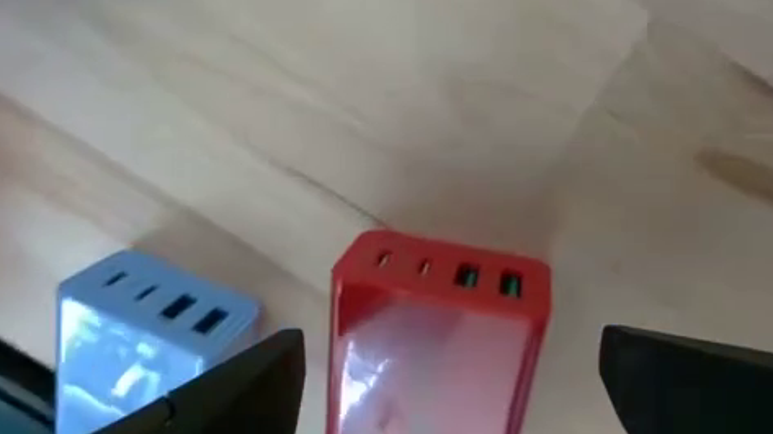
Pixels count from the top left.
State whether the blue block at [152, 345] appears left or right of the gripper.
left

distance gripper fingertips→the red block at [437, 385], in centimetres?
1.0

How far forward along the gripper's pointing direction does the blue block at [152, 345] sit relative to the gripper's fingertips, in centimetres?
1.9

